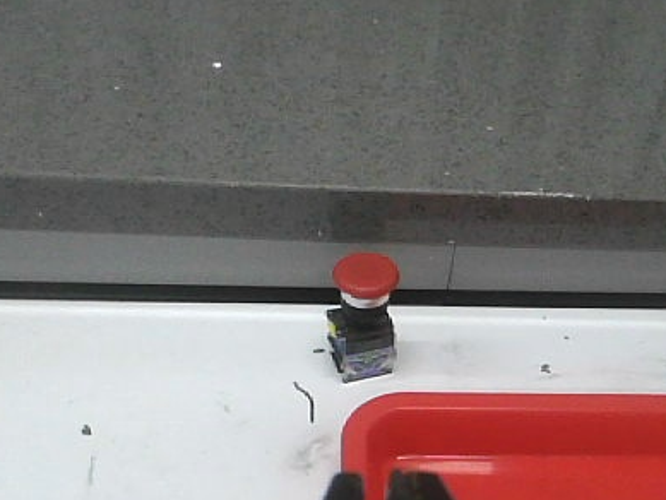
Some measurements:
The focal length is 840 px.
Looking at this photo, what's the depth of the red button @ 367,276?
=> 18.8 inches
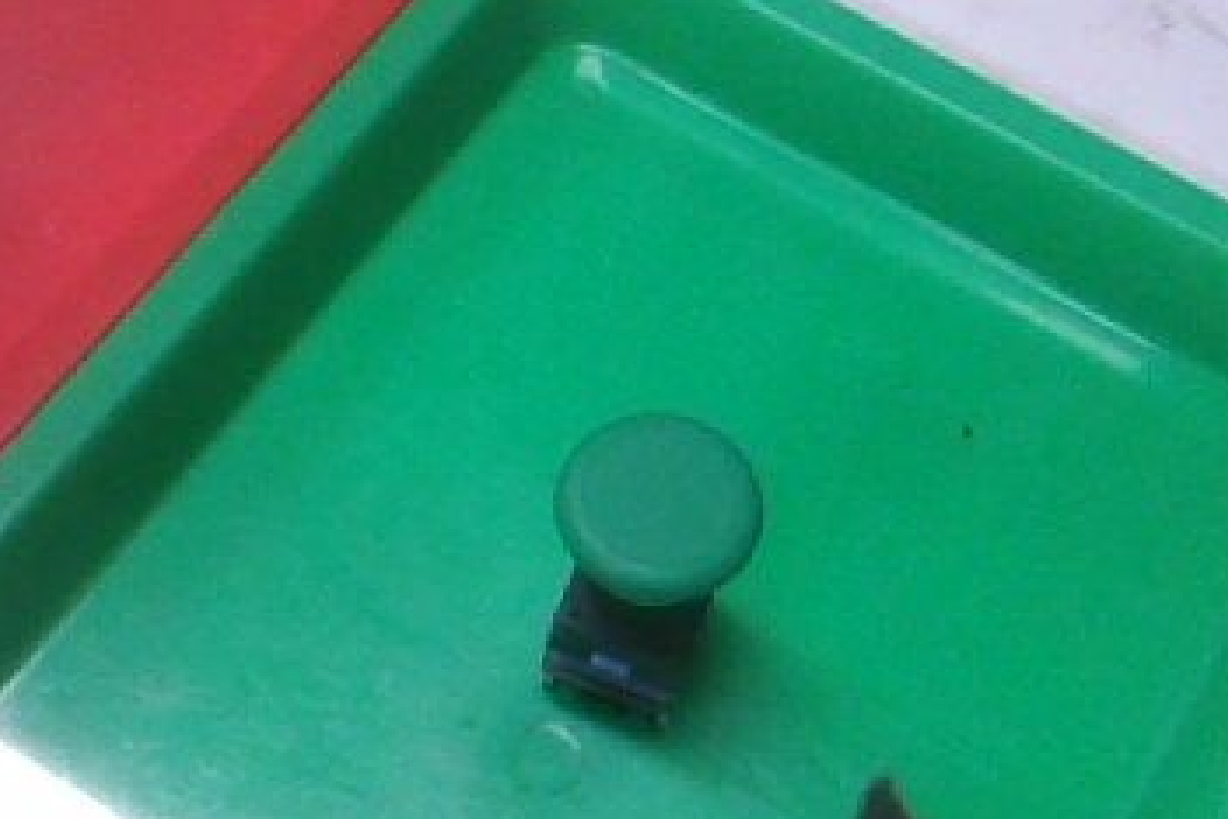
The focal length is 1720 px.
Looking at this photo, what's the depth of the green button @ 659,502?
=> 12.3 inches
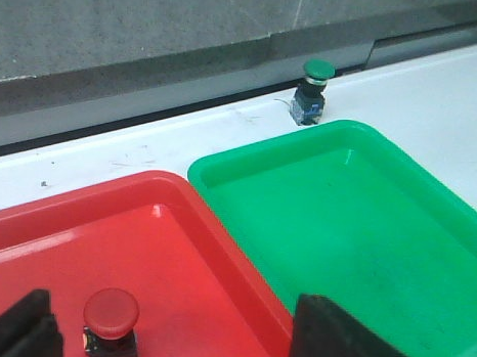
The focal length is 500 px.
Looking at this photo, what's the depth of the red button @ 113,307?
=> 13.7 inches
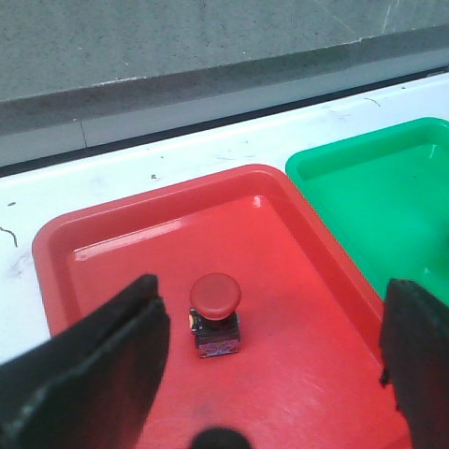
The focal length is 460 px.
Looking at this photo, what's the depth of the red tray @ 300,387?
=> 14.8 inches
